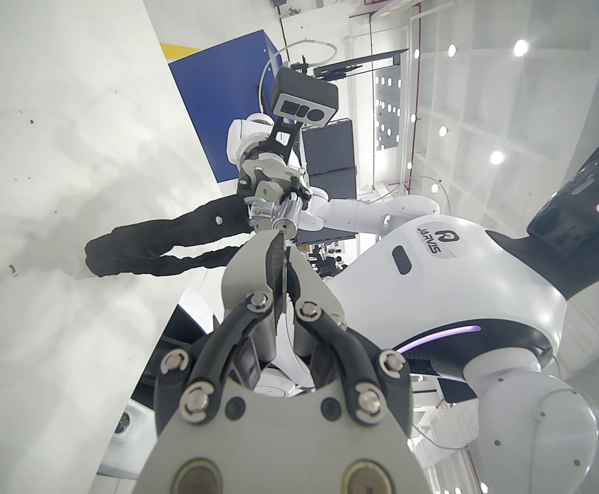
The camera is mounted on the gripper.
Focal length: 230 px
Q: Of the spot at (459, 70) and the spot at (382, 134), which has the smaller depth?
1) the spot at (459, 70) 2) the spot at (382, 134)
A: 1
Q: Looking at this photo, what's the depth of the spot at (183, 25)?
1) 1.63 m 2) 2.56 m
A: 1
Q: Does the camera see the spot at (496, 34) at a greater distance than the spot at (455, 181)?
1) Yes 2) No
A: 2
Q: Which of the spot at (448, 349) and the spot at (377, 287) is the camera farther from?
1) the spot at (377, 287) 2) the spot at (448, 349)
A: 1
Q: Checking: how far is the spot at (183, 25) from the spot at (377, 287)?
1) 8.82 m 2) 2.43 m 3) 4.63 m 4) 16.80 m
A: 2
